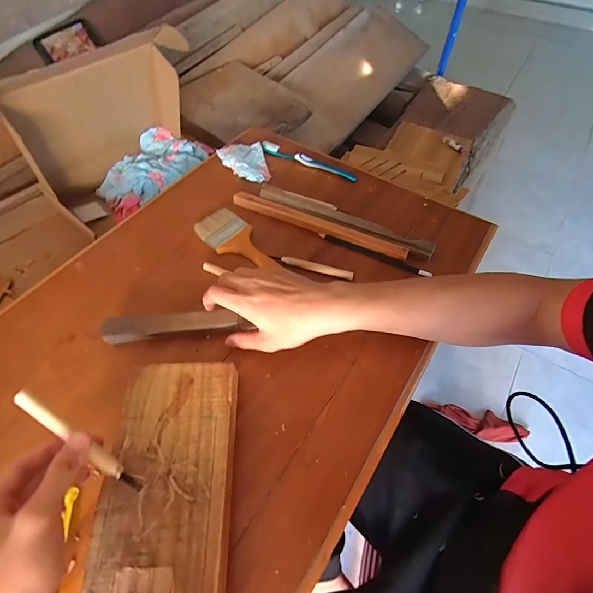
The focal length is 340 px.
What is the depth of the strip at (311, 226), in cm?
53.4
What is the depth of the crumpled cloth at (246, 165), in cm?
61.6
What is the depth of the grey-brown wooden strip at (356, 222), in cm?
53.1
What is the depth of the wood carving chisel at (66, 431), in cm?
29.1
